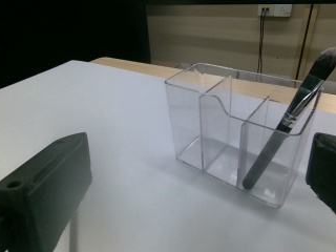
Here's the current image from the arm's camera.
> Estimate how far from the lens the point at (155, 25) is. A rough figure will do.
168 centimeters
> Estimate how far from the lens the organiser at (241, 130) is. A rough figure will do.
18 centimeters
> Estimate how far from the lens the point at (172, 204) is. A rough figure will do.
22 centimeters
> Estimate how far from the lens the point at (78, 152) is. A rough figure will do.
8 centimeters
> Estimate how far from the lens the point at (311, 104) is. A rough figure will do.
19 centimeters
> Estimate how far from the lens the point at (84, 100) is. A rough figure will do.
44 centimeters
